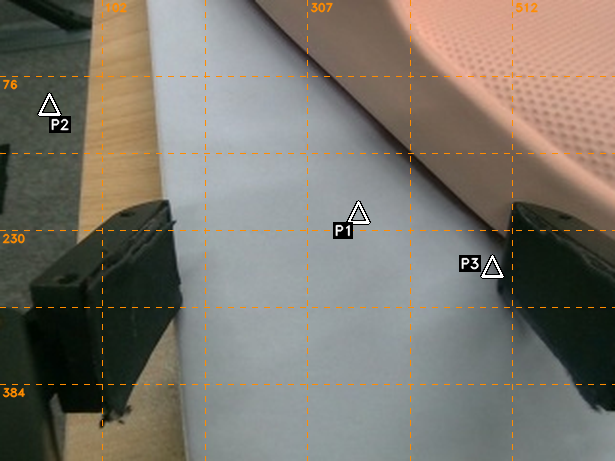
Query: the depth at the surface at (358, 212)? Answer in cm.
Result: 11.9 cm.
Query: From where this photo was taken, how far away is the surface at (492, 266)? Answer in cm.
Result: 10.7 cm.
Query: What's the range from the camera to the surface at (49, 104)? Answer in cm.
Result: 103.8 cm.
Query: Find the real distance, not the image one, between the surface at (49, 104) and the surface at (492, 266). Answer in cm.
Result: 120.2 cm.
